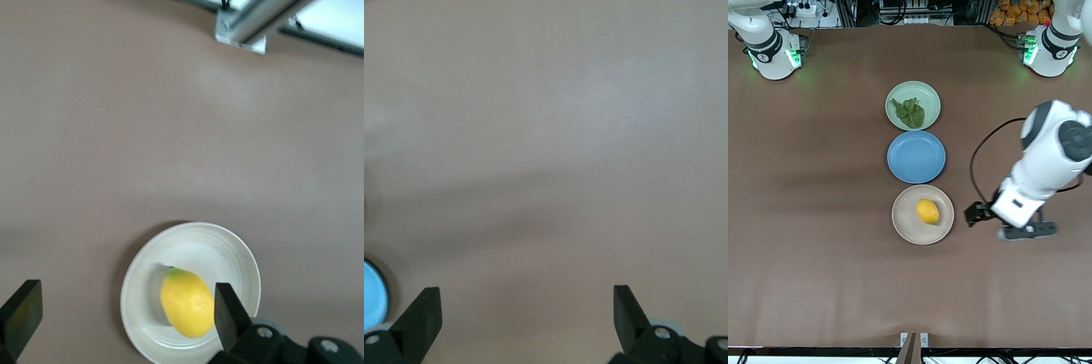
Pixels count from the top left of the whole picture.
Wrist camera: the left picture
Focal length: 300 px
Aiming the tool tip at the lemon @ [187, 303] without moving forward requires 6 centimeters right and 9 centimeters down.
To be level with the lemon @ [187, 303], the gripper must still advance 17 centimeters.
